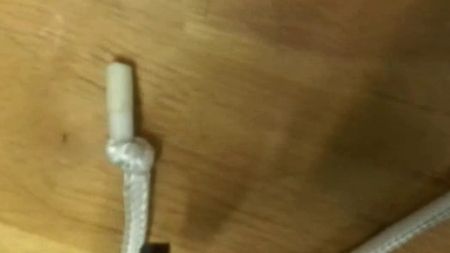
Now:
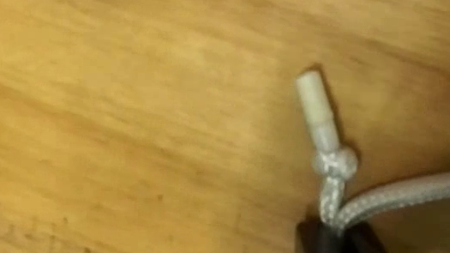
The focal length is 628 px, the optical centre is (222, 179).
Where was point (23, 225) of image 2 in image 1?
out of view
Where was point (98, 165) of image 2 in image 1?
out of view
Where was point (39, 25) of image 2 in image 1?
out of view
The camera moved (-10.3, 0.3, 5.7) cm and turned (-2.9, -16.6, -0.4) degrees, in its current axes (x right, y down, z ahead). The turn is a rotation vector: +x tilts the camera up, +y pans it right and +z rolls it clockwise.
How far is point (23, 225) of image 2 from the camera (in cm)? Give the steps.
In image 1: out of view, so can't triangulate
Estimated depth ≈ 21.2 cm
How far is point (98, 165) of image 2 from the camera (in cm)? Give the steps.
In image 1: out of view, so can't triangulate
Estimated depth ≈ 19.0 cm
